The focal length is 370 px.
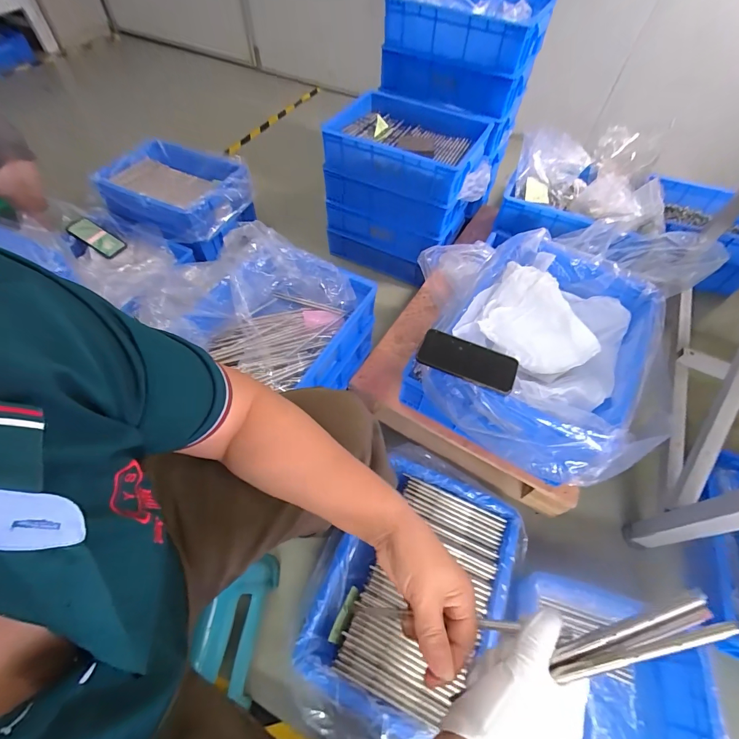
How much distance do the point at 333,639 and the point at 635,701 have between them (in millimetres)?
558

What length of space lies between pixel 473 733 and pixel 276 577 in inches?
23.55

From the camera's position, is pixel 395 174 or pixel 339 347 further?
pixel 395 174

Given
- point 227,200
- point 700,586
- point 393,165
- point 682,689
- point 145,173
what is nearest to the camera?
point 682,689

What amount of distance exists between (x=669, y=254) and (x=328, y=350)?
82.4 cm

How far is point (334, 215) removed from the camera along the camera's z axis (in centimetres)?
118.1

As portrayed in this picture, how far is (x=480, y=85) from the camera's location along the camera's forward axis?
0.955 m

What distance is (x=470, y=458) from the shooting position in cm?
87.4

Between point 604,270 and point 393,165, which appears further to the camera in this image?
point 393,165

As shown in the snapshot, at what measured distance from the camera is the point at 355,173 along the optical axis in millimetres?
1038

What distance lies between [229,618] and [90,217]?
1382 millimetres

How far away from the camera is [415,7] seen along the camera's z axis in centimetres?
92.2

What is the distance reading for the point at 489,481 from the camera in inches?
34.59

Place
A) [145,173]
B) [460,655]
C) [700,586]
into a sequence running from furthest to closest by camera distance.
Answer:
[145,173]
[700,586]
[460,655]

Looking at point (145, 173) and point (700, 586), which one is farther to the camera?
point (145, 173)

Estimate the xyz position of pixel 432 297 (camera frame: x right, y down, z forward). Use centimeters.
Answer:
(18.0, -20.6, 104.7)

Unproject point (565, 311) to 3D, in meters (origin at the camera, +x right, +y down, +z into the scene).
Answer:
(0.341, -0.101, 0.638)

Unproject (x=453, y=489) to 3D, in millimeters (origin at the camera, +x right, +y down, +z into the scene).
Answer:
(179, 255, 781)

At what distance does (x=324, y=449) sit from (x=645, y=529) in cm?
78.7

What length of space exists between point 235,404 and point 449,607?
0.875 feet

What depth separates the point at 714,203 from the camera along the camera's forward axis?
1.279 metres

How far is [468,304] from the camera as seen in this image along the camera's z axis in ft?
2.244

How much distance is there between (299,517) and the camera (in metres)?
0.460
